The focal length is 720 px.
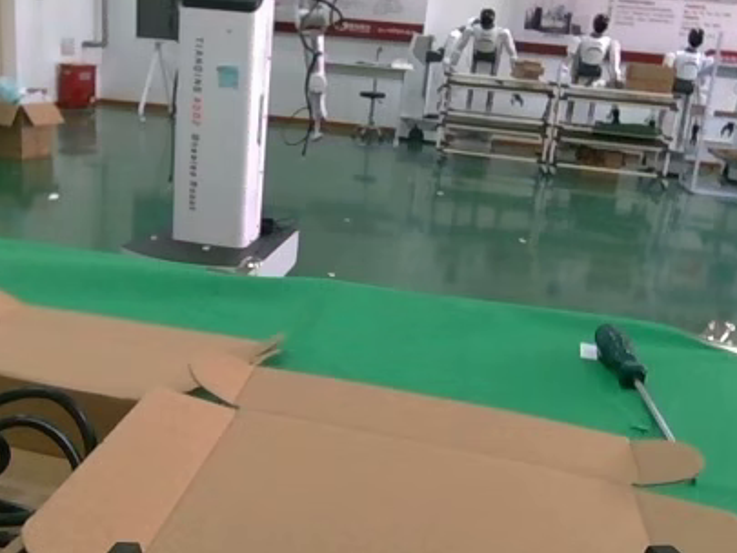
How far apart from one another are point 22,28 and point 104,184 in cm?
257.8

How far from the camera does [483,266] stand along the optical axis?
359.6cm

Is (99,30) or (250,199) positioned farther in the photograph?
(99,30)

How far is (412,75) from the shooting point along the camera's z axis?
634.5cm

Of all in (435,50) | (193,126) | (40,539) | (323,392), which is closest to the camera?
(40,539)

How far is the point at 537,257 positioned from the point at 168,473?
361.7cm

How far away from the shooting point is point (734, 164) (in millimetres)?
5726

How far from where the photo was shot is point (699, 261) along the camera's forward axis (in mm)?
4030

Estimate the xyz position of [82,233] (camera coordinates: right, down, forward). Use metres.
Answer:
(-1.449, -0.217, 3.548)

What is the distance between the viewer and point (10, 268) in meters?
0.776

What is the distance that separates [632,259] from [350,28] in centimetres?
362.5

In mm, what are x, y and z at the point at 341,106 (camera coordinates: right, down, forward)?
(-257, -1570, 6559)

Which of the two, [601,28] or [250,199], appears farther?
[601,28]

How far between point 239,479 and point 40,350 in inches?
9.34

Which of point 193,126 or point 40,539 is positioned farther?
point 193,126

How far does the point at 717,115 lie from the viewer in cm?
577.2

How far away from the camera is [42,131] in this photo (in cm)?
530.9

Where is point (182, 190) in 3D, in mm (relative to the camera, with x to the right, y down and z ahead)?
(-674, -314, 2558)

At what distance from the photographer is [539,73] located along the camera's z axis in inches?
232.82

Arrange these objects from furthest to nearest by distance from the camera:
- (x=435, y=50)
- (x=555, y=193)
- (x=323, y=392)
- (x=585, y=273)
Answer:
(x=435, y=50)
(x=555, y=193)
(x=585, y=273)
(x=323, y=392)

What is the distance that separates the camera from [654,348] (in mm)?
742

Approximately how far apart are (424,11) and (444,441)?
6270mm

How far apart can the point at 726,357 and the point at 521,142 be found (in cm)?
559.4
